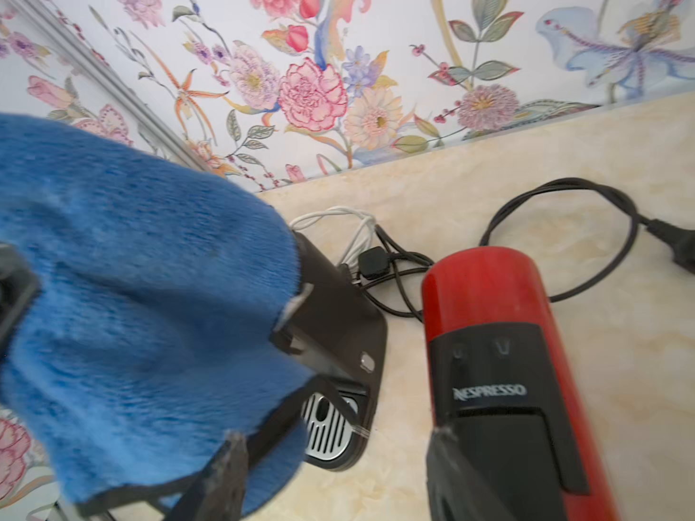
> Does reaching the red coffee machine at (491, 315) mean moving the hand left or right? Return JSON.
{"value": "right"}
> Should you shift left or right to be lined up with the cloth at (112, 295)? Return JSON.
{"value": "left"}
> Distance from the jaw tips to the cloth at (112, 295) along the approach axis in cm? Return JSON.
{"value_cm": 2.3}
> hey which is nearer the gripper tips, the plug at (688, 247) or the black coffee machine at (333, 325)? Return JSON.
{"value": "black coffee machine"}
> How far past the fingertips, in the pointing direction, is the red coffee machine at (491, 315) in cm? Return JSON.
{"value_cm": 8.9}
